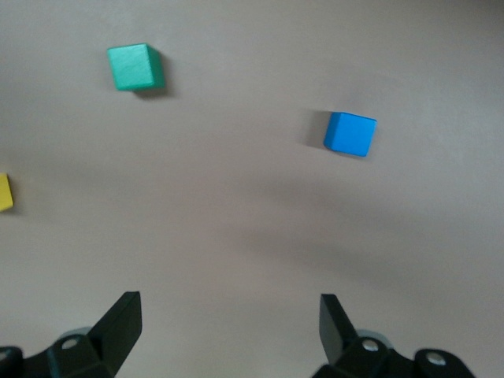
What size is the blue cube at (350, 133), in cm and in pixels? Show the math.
True size ≈ 5.9 cm
Endpoints: (328, 128), (371, 139)
Apparent size = √((371 - 328)² + (139 - 128)²) = 44 px
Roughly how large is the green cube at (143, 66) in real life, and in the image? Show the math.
True size ≈ 6.2 cm
Endpoints: (112, 70), (161, 64)
Apparent size = √((161 - 112)² + (70 - 64)²) = 49 px
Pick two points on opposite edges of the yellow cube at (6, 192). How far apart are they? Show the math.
True size ≈ 5.2 cm
Endpoints: (6, 174), (6, 209)
Apparent size = 209 - 174 = 35 px
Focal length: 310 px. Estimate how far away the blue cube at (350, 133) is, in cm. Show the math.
Distance from the camera = focal length · true size / apparent size = 310 · 5.9 / 44 = 41.6 cm
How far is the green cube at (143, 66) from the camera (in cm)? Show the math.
Distance from the camera = focal length · true size / apparent size = 310 · 6.2 / 49 = 39.2 cm
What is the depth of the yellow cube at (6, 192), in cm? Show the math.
Distance from the camera = focal length · true size / apparent size = 310 · 5.2 / 35 = 46.1 cm
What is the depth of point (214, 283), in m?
0.51
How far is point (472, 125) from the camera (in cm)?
43.8
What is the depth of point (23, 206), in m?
0.47
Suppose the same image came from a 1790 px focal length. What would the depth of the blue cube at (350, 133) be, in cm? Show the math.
Distance from the camera = focal length · true size / apparent size = 1790 · 5.9 / 44 = 240.0 cm
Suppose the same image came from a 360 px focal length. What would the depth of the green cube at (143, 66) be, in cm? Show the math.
Distance from the camera = focal length · true size / apparent size = 360 · 6.2 / 49 = 45.6 cm
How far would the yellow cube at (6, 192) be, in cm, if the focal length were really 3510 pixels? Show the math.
Distance from the camera = focal length · true size / apparent size = 3510 · 5.2 / 35 = 521.5 cm
